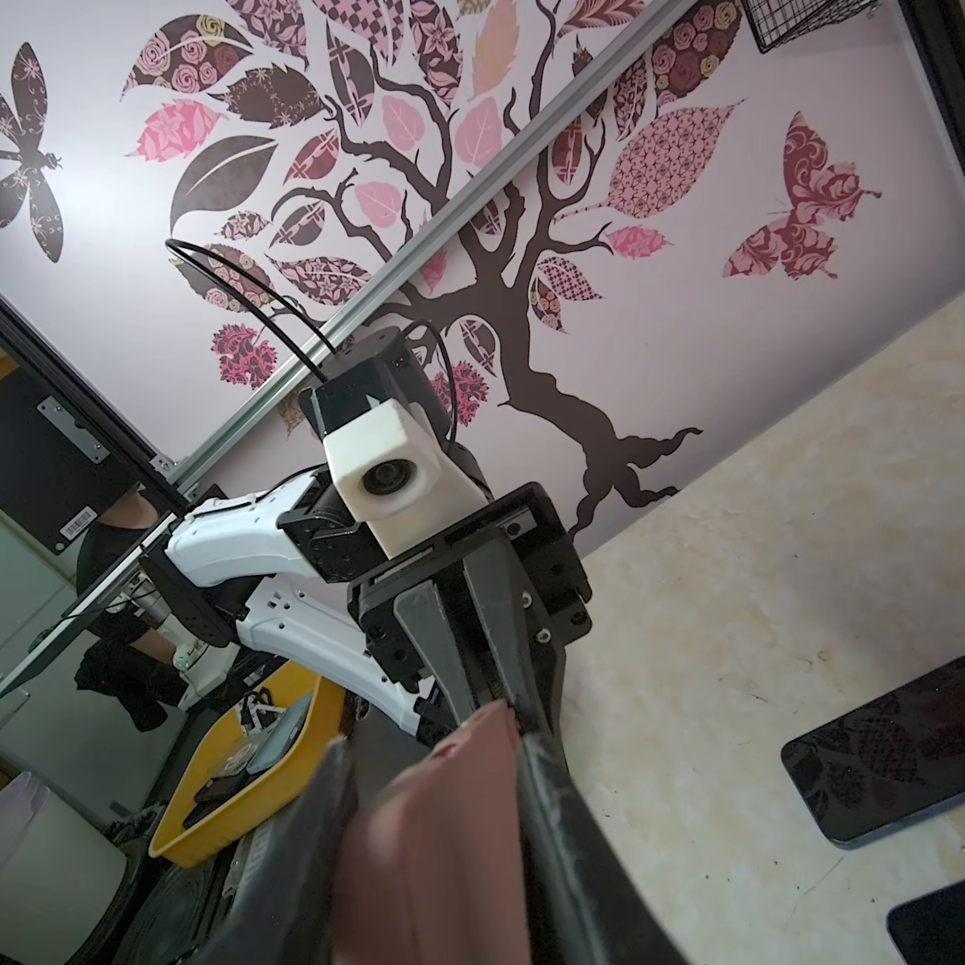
What distance lies between the black-screened phone at <960, 732> and the tips of the gripper? Give it in centimeters. Round it. About 43cm from the black-screened phone at <960, 732>.
